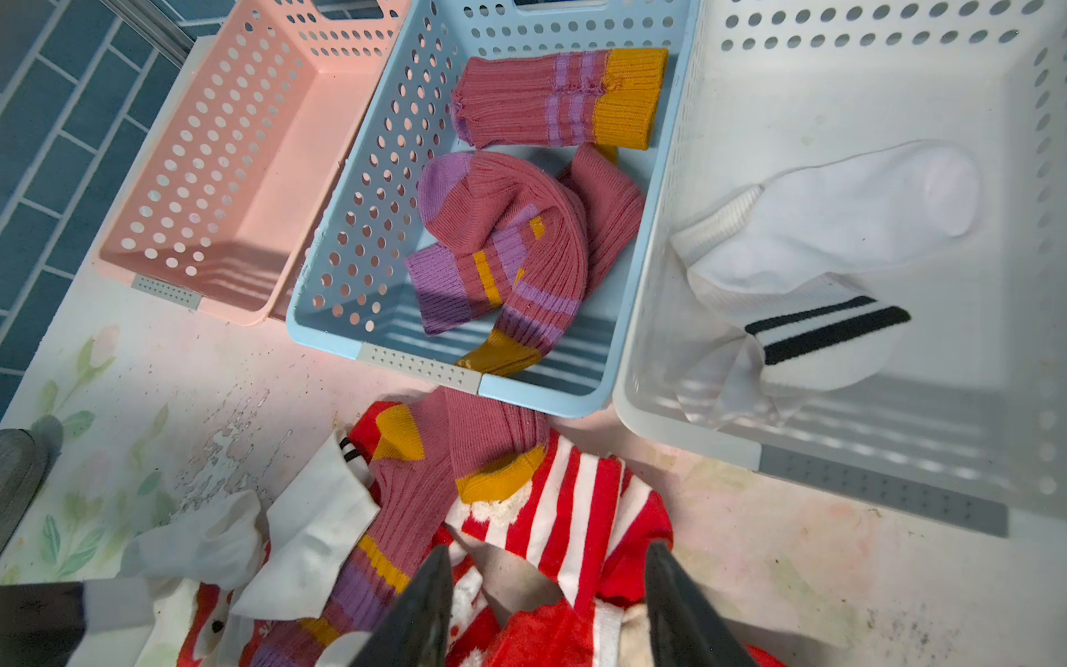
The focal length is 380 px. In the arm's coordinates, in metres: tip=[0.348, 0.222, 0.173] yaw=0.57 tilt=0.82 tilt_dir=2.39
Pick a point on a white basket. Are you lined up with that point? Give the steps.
White basket: pixel (808, 58)
Where the gripper would land if lowered straight down: (597, 516)
Offset right in the picture ≈ 0.166 m
Offset up in the picture ≈ 0.295 m
Picture right, in the arm's axes = (cos(yaw), sin(yaw)) = (cos(0.57), sin(0.57)) = (0.842, 0.540)
Picture up, in the arm's axes = (-sin(yaw), cos(yaw)) = (-0.540, 0.842)
Move = offset right × picture right + offset up × picture up = 0.166 × (0.842, 0.540) + 0.295 × (-0.540, 0.842) = (-0.020, 0.338) m
Target = tip + move = (0.348, 0.222) + (-0.020, 0.338) = (0.328, 0.560) m
Distance to move = √((-0.020)² + 0.338²) = 0.339 m
Lined up (within 0.02 m)? 0.339 ≥ 0.02, so no
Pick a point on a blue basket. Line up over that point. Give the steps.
Blue basket: pixel (371, 200)
Where the gripper would land if lowered straight down: (597, 516)
Offset right in the picture ≈ -0.155 m
Offset up in the picture ≈ 0.200 m
Picture right, in the arm's axes = (cos(yaw), sin(yaw)) = (cos(0.57), sin(0.57)) = (0.842, 0.540)
Picture up, in the arm's axes = (-sin(yaw), cos(yaw)) = (-0.540, 0.842)
Move = offset right × picture right + offset up × picture up = -0.155 × (0.842, 0.540) + 0.200 × (-0.540, 0.842) = (-0.239, 0.085) m
Target = tip + move = (0.348, 0.222) + (-0.239, 0.085) = (0.109, 0.307) m
Distance to move = √((-0.239)² + 0.085²) = 0.254 m
Lined up already (within 0.02 m)? 0.254 ≥ 0.02, so no
